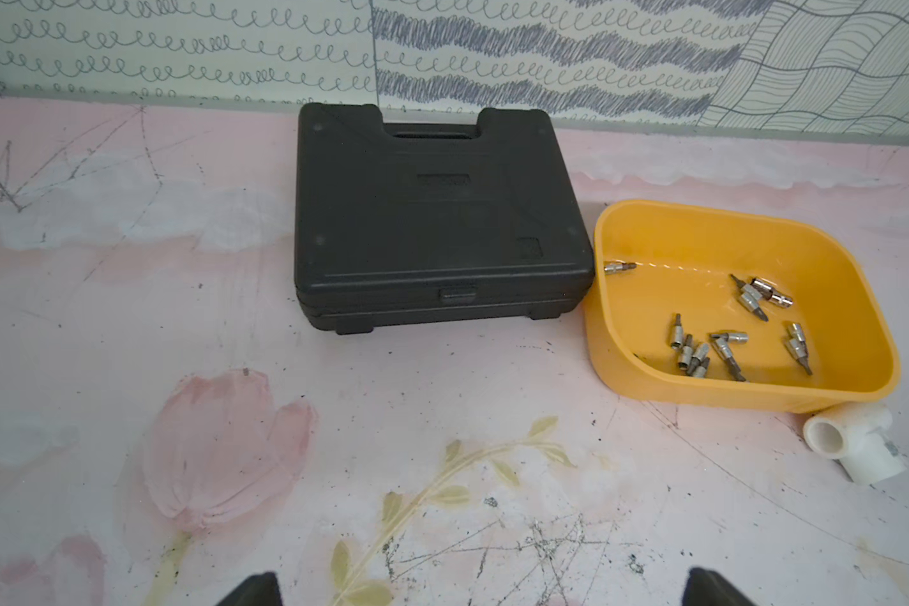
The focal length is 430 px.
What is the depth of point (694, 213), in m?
0.378
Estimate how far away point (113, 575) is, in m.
0.260
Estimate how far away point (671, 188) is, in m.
0.486
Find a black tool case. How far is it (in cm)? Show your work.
Position in the image: (440, 230)
Edge pixels: (296, 218), (581, 218)
Span in the image = 581 − 296 = 285 px
Real span ≈ 22.1 cm
Depth = focal length × real span / span in the image = 430 × 22.1 / 285 = 33.3 cm
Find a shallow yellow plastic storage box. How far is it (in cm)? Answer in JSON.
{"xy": [687, 243], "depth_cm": 40.5}
